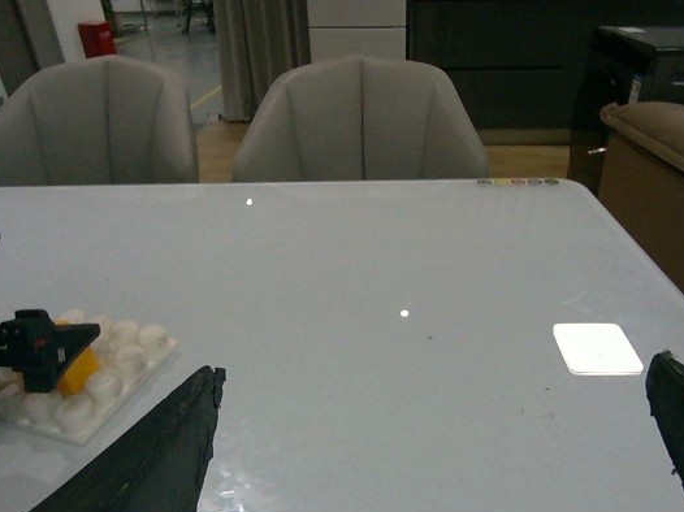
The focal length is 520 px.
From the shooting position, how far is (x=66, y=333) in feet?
1.357

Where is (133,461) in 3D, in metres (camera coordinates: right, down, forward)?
(-0.030, 0.029, 0.075)

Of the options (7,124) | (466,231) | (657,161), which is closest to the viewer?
(466,231)

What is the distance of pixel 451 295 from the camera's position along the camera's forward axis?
23.13 inches

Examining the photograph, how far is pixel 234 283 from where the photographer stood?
2.060ft

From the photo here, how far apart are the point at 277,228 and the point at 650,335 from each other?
49.3 cm

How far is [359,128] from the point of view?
3.300 feet

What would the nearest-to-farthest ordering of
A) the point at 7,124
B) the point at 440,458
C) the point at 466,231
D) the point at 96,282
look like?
the point at 440,458, the point at 96,282, the point at 466,231, the point at 7,124

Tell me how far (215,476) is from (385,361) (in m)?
0.183

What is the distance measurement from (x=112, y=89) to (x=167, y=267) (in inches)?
22.07

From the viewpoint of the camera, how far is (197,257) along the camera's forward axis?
0.688m

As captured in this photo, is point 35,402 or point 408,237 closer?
point 35,402

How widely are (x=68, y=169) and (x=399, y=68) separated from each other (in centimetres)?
70.3

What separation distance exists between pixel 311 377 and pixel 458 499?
17.1 centimetres

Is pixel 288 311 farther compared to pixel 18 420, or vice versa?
pixel 288 311

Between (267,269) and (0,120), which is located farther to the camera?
(0,120)

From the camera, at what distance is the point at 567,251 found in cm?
66.7

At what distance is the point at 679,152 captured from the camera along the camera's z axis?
1222mm

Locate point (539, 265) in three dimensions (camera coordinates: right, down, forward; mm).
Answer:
(247, 12, 637)

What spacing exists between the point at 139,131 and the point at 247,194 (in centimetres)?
31.2

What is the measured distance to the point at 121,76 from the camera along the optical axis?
1.046 metres

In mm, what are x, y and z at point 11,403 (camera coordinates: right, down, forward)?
(-263, 118, 424)

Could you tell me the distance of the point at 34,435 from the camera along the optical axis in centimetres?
42.8
